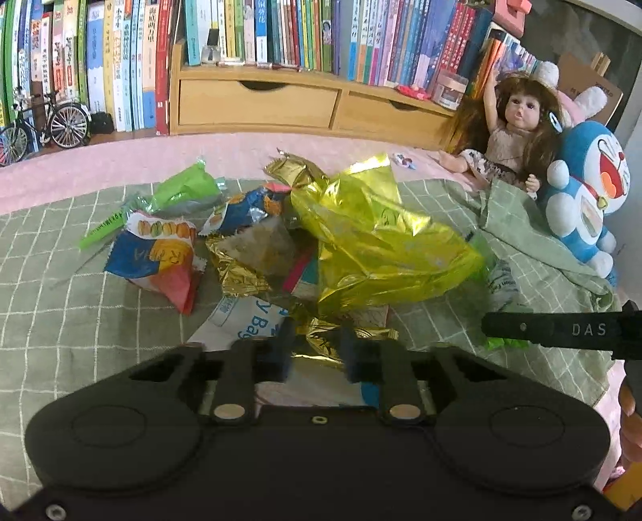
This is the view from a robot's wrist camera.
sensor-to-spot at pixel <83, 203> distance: 22 cm
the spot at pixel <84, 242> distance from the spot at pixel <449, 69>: 61 cm
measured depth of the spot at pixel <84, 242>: 17 cm
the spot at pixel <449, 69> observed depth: 46 cm
